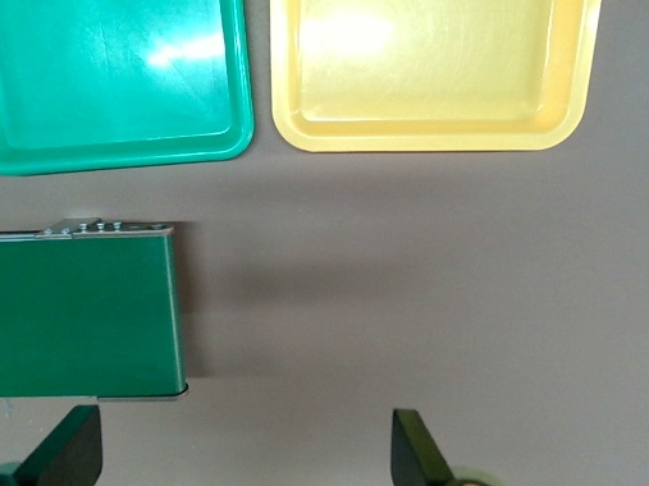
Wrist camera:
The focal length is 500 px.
Prompt: teleop check: sideways distance from claw to the yellow tray seen at [421, 41]?
1: 0.13 metres to the right
2: 0.13 metres to the left
Response: 1: 0.13 metres to the right

Prompt: Shift needed to aim at the green tray seen at [96, 44], excluding any forward motion?
1: 0.15 metres to the left, 0.20 metres down
2: 0.15 metres to the left, 0.20 metres up
3: 0.15 metres to the right, 0.20 metres up
4: 0.15 metres to the right, 0.20 metres down
Response: 2: 0.15 metres to the left, 0.20 metres up

Prompt: Guess how far the green tray seen at [96, 44] is from the lens.
1: 0.43 metres
2: 0.76 metres
3: 0.25 metres
Response: 1: 0.43 metres

Prompt: What's the image-vertical offset of the yellow tray seen at [421, 41] from the gripper's line in the wrist camera?
1: 0.20 metres up
2: 0.20 metres down
Response: 1: 0.20 metres up

